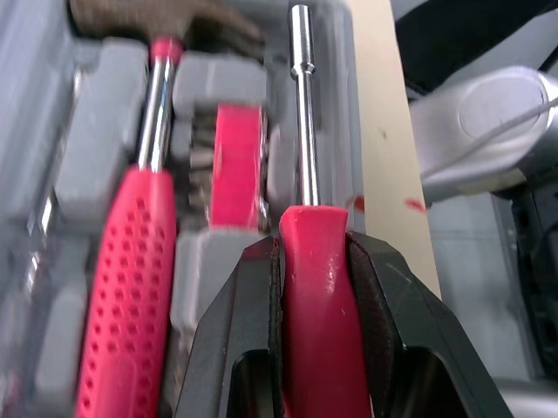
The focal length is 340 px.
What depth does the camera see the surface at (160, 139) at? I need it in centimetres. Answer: 11.5 centimetres.
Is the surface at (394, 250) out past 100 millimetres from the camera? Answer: No.
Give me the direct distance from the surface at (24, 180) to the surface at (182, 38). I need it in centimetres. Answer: 7.4 centimetres.
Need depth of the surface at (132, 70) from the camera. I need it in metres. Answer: 0.119 metres.
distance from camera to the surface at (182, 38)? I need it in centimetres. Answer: 12.8 centimetres.
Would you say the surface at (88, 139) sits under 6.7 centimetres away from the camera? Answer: No.
